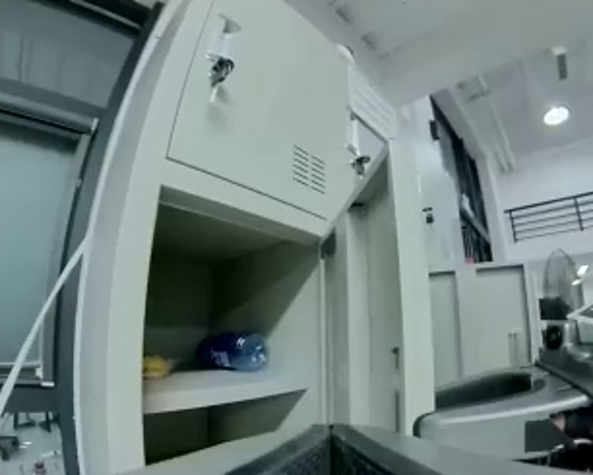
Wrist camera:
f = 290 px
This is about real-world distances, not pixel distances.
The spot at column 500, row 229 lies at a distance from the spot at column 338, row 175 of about 5.6 m.
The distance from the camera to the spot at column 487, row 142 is 5.0 m.
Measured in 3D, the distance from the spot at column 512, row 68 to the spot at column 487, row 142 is 1.6 m.
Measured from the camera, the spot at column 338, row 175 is 0.5 m away.
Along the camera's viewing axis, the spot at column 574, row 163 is 4.4 m out.
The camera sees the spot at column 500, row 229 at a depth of 4.7 m.
